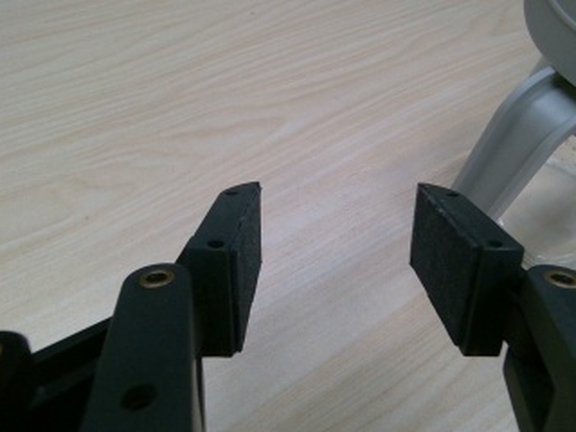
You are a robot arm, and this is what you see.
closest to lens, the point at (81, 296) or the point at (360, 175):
The point at (81, 296).
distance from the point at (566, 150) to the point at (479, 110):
0.057 meters.
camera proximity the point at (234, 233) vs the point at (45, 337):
The point at (234, 233).
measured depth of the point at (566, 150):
0.227 meters.
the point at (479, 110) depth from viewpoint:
0.248 meters.
